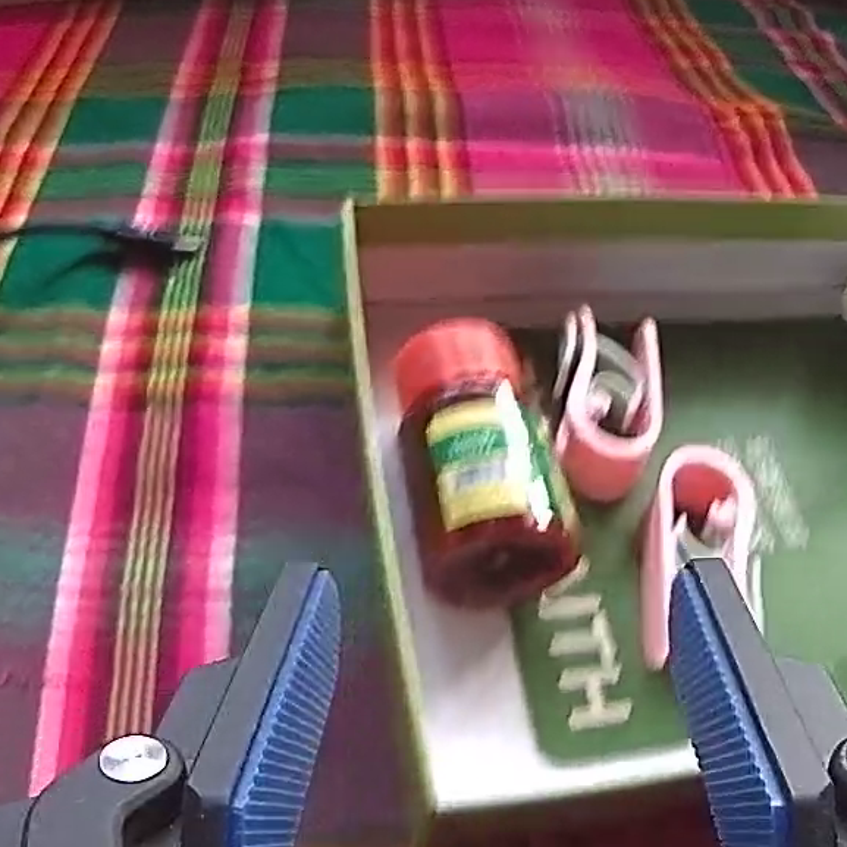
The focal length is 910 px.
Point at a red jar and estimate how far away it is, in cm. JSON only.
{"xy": [495, 515], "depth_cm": 16.6}
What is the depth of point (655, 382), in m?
0.211
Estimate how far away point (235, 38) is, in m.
0.342
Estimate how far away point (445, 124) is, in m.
0.307
